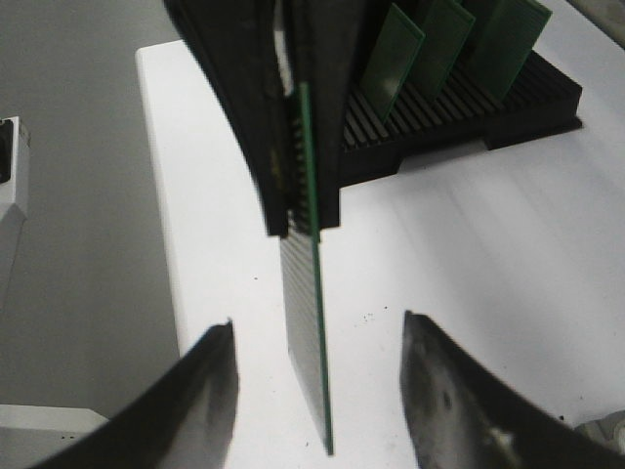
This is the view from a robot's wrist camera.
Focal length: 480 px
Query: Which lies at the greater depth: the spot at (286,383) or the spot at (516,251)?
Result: The spot at (516,251)
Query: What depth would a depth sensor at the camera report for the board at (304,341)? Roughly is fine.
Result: 14 cm
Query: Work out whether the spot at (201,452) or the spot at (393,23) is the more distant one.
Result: The spot at (393,23)
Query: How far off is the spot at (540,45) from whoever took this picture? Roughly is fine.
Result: 51 cm
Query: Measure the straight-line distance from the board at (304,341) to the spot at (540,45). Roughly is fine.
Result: 50 cm
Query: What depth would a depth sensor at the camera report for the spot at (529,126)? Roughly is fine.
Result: 42 cm
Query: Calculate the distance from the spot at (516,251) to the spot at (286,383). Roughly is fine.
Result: 20 cm
